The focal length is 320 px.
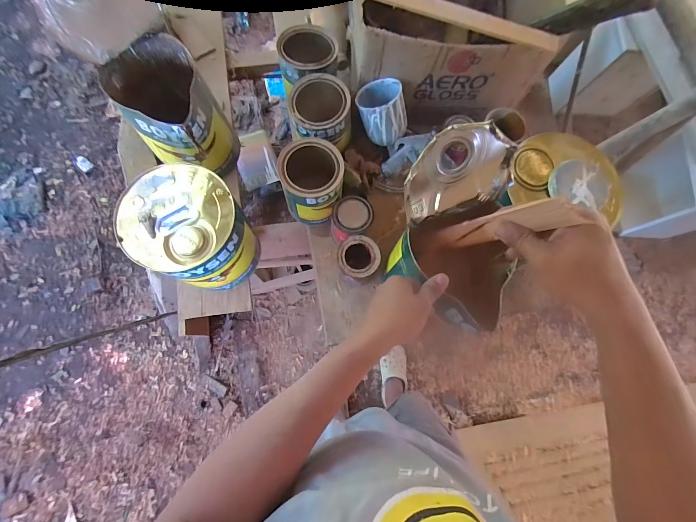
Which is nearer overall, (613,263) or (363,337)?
(613,263)

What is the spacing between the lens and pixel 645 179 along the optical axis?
4.927 feet

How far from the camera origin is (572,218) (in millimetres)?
271

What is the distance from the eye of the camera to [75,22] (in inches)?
17.90

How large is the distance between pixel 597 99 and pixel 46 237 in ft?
8.34

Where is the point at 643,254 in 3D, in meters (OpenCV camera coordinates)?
(1.347, -0.031, 1.460)

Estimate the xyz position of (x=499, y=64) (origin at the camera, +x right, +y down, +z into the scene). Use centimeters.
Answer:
(24.6, -31.9, 52.0)

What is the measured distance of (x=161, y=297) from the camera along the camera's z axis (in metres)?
0.89

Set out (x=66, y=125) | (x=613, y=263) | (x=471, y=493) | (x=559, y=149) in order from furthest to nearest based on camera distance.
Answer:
(x=66, y=125) > (x=559, y=149) > (x=471, y=493) > (x=613, y=263)

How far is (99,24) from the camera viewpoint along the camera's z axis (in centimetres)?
46.5

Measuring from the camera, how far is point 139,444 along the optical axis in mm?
1211

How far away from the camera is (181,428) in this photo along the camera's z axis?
124.5 centimetres

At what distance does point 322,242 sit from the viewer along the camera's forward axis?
618 mm

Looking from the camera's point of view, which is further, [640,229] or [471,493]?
[640,229]

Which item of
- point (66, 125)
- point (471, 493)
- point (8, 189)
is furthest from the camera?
point (66, 125)

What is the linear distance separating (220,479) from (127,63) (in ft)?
2.04

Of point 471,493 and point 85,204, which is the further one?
point 85,204

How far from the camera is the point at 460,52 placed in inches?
19.55

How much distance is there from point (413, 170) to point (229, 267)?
0.34m

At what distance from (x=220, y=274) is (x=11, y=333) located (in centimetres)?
131.8

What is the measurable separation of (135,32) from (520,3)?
2.304 ft

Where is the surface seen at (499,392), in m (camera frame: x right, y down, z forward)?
(0.608, 0.528, 1.285)

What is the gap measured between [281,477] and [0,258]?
165.9 centimetres
